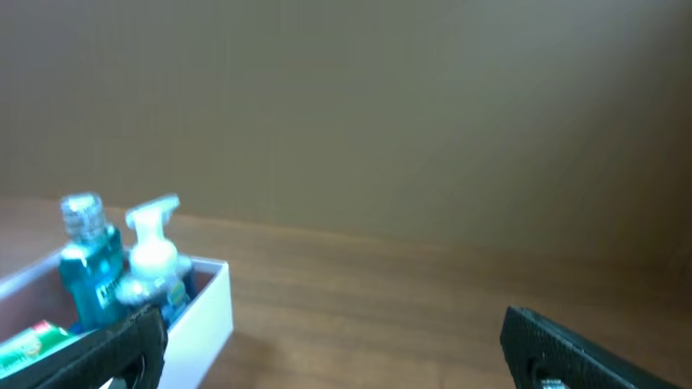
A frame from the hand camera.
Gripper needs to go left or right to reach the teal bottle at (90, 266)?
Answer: left
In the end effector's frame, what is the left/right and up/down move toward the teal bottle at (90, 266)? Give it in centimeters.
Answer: left 23.0 centimeters, down 12.0 centimeters
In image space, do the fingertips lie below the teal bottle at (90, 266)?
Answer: yes
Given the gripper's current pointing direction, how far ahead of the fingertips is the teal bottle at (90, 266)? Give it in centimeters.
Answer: 18.6 centimeters
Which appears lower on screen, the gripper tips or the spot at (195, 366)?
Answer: the spot at (195, 366)
